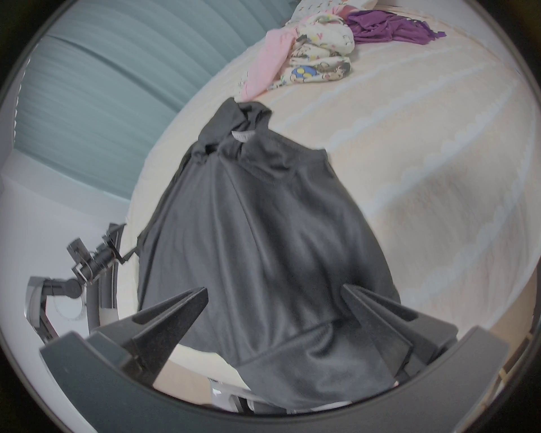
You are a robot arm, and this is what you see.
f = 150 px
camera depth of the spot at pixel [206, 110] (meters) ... 0.41
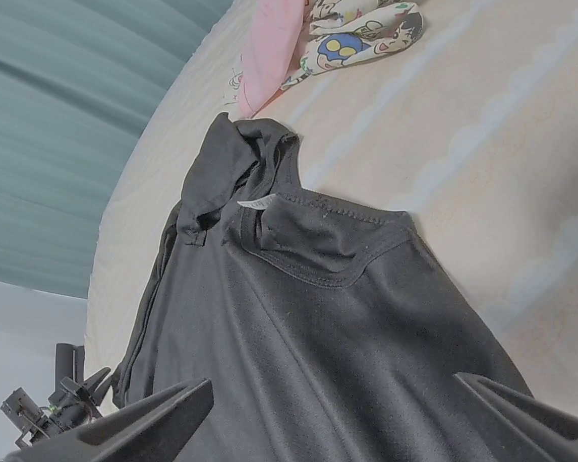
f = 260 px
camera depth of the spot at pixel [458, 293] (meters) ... 0.10
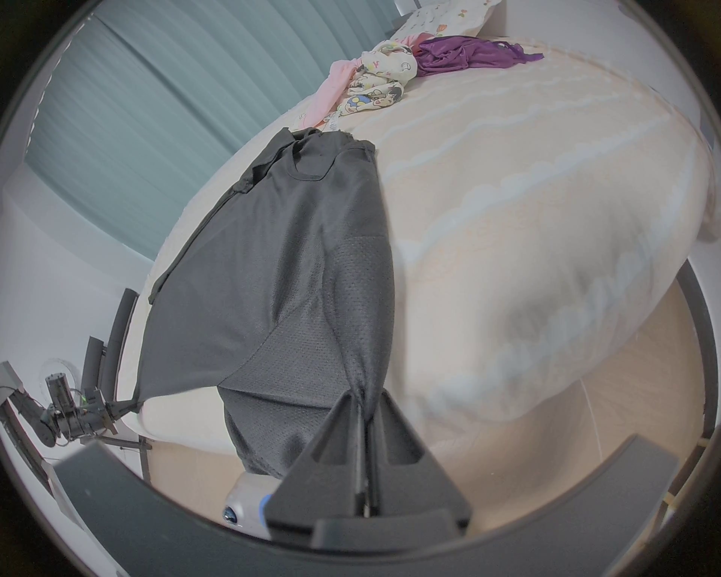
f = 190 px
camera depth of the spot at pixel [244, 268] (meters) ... 0.17
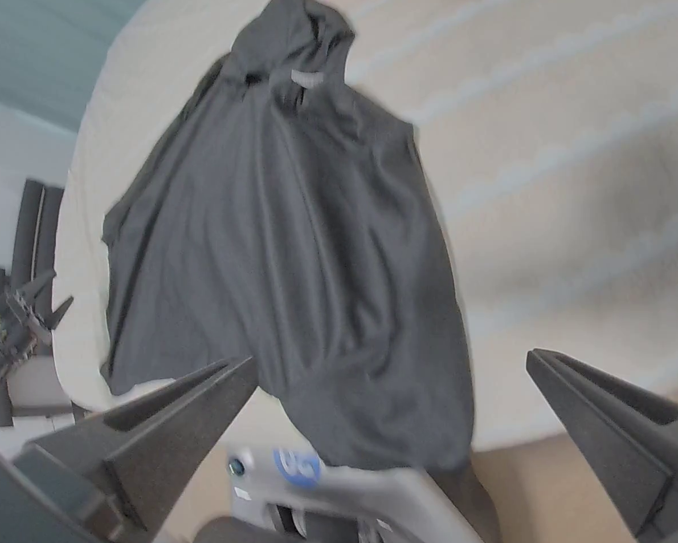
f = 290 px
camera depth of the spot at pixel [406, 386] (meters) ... 0.19
